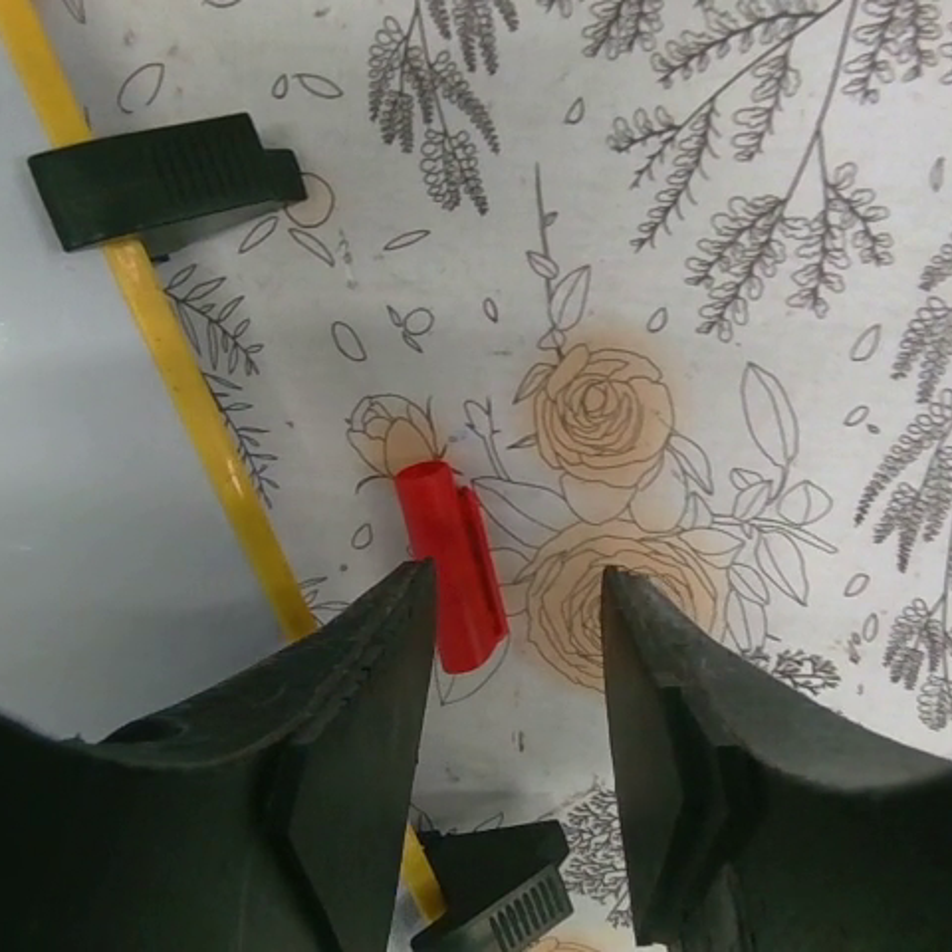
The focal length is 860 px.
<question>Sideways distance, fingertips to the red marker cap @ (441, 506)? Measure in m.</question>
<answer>0.013 m to the left, roughly.</answer>
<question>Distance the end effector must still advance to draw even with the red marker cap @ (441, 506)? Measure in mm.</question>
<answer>It's 20 mm.</answer>
